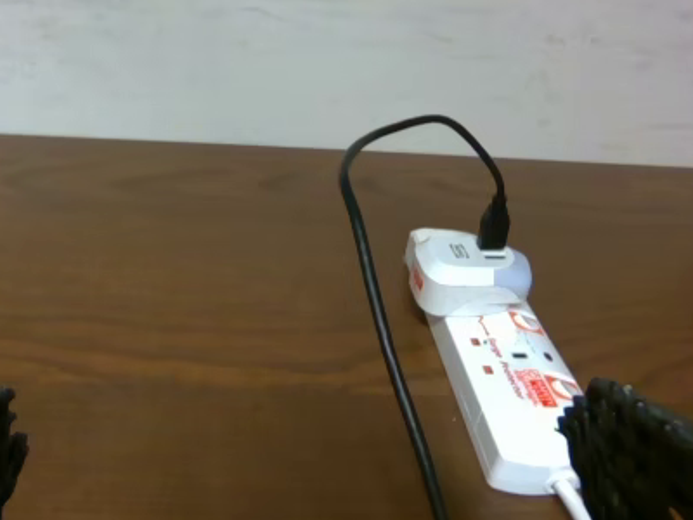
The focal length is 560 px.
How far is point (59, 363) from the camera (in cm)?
33.0
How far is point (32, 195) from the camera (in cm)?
50.6
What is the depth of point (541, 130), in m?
0.62
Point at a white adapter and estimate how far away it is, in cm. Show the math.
Position in the image: (515, 385)
Opposite edges: (452, 231), (556, 491)
Span in the image = √((556 − 452)² + (491 − 231)²) = 280 px
True span ≈ 15.7 cm
Distance = focal length × true span ÷ span in the image = 560 × 15.7 ÷ 280 = 31.4 cm
